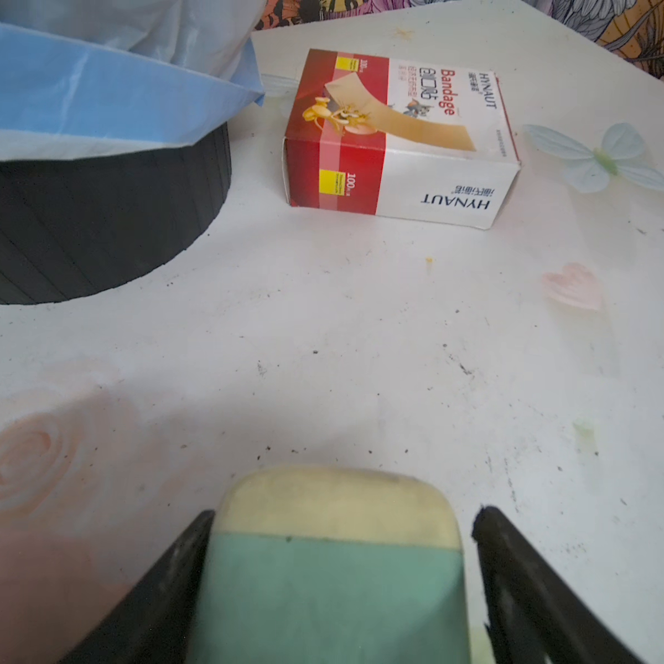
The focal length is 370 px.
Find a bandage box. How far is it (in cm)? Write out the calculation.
Pixel: (399, 134)
Opposite edges: (287, 125), (516, 153)
Span in pixels = sqrt((516 - 287)**2 + (153 - 125)**2) = 231 px
Real span ~ 13.0 cm
Distance = focal length * real span / span in pixels = 370 * 13.0 / 231 = 20.8 cm
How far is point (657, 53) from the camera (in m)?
0.42
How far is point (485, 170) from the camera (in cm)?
20.8
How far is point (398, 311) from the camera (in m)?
0.20
